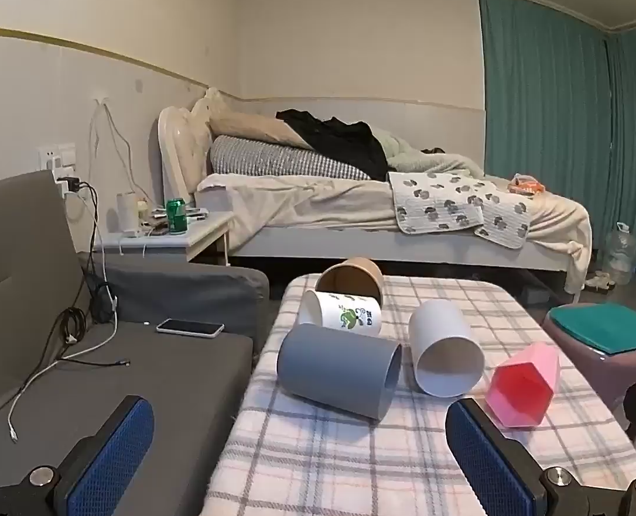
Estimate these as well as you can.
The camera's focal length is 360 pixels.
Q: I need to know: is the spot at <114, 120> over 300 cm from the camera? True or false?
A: False
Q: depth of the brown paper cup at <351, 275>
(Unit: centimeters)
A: 45.8 cm
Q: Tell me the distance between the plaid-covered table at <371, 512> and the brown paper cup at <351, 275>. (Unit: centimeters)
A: 29.8 cm
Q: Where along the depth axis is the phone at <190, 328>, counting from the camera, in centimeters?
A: 83.4 cm
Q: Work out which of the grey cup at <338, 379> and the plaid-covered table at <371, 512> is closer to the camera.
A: The plaid-covered table
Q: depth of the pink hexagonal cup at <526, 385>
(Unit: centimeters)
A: 26.7 cm
